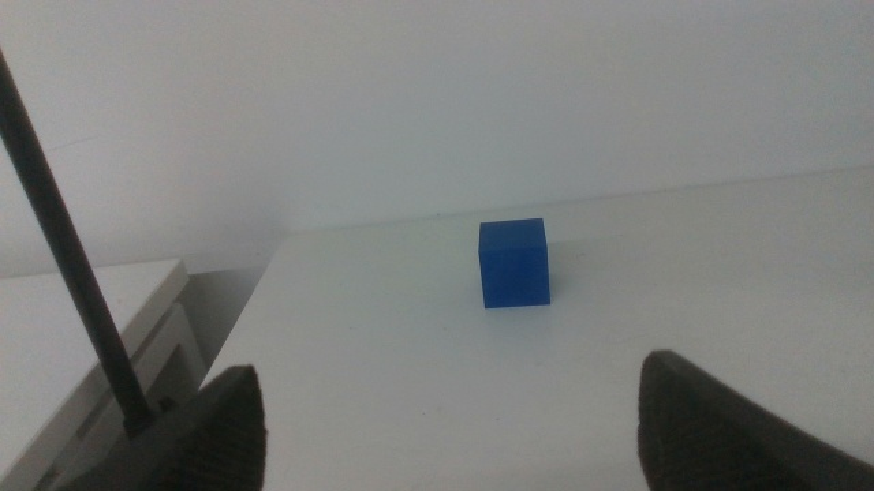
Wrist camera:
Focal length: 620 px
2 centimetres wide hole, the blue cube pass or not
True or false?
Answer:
False
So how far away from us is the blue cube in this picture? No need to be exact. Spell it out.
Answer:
Forty-five centimetres
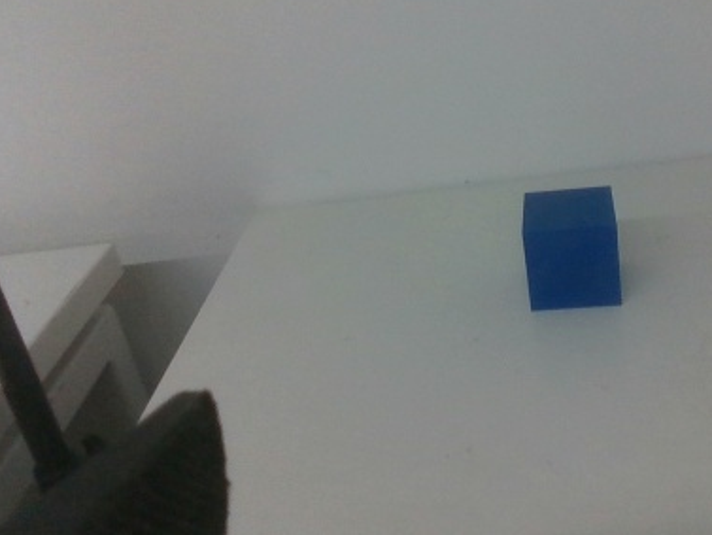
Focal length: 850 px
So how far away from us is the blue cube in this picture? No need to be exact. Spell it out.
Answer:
Forty-six centimetres
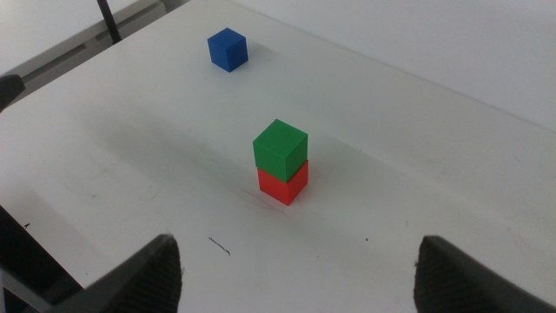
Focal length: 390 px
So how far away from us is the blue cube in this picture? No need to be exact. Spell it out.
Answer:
Seventy-one centimetres
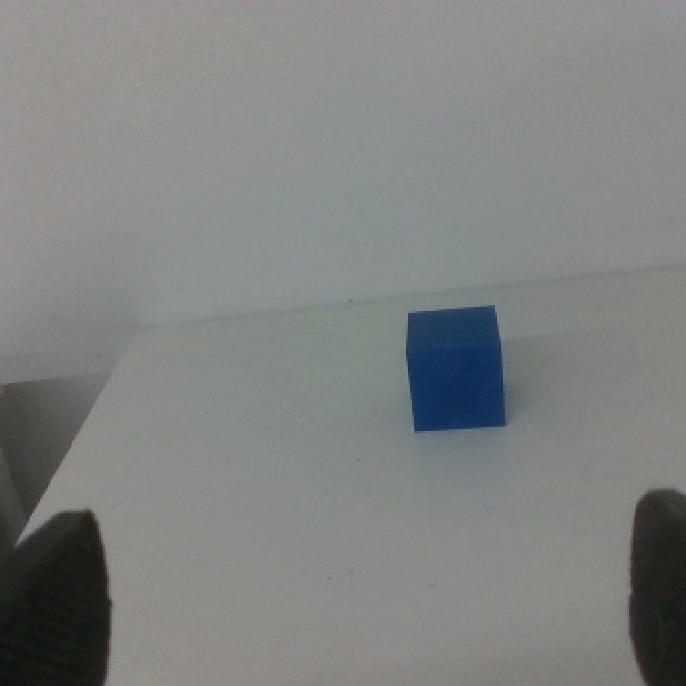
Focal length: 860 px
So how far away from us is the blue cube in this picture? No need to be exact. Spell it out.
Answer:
Forty-six centimetres
